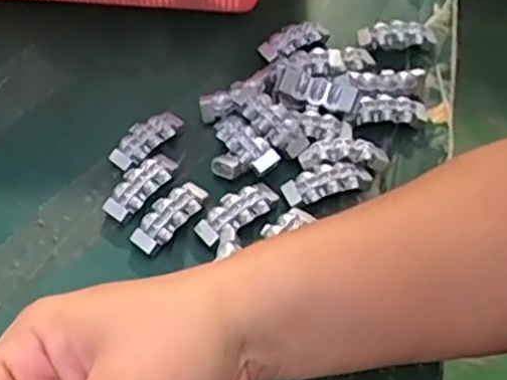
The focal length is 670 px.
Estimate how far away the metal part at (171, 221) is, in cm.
35.9
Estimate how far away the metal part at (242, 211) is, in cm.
35.5
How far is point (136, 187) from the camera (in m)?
0.363
